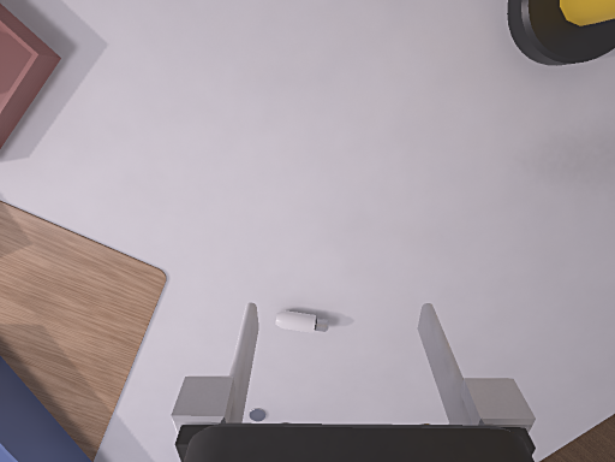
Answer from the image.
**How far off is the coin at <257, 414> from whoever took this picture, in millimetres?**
404

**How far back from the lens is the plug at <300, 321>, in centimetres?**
34.4

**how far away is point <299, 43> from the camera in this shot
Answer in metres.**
0.274

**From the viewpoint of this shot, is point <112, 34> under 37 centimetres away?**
yes

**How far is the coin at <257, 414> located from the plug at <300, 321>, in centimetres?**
14.5

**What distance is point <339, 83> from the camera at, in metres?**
0.283

